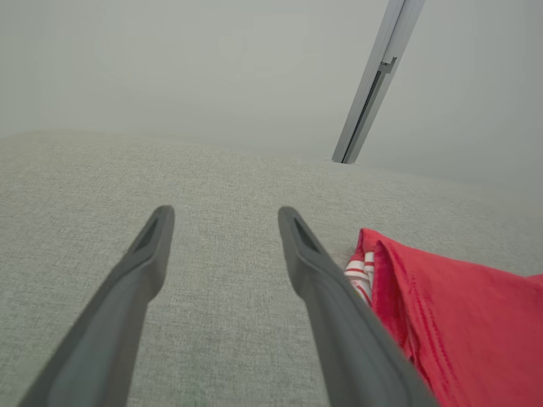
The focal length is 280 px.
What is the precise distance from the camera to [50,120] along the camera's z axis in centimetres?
67.1

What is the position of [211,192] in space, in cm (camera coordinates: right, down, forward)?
(-6.4, -1.2, 29.4)

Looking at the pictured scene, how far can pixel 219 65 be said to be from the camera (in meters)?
0.617

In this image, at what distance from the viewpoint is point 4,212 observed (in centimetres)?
21.1

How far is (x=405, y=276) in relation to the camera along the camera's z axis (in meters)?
0.202

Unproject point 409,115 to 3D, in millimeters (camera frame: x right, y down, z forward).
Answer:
(329, -214, 704)

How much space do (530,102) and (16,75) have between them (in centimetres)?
124.8

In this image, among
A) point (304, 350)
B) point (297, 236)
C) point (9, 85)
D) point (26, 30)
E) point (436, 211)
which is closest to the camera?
point (297, 236)

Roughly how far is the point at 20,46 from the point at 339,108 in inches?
30.80

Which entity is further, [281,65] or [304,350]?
[281,65]

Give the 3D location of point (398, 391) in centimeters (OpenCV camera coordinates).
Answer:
(2.4, 3.6, 5.6)

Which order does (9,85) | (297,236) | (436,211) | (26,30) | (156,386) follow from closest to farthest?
1. (297,236)
2. (156,386)
3. (436,211)
4. (26,30)
5. (9,85)

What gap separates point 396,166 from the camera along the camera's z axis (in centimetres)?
77.9

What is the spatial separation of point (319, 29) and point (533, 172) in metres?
0.688

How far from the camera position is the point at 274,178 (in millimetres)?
350

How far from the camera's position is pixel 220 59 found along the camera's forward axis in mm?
609

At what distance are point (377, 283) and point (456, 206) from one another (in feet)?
0.779

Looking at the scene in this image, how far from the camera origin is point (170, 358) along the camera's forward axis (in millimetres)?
155

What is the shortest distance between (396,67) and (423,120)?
0.154m

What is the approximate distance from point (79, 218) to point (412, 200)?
14.54 inches

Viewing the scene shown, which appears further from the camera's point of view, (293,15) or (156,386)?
(293,15)

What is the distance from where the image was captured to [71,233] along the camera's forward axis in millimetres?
208

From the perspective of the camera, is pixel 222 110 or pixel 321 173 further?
pixel 222 110
